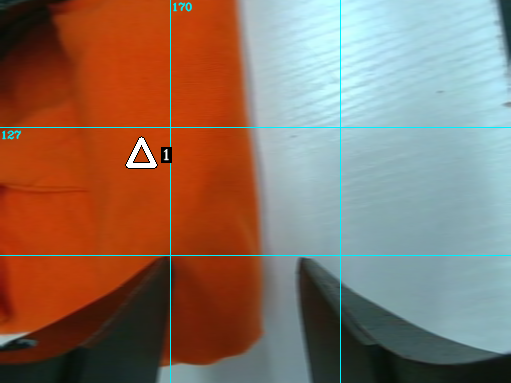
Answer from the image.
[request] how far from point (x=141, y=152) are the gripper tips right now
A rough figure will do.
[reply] 6 cm.
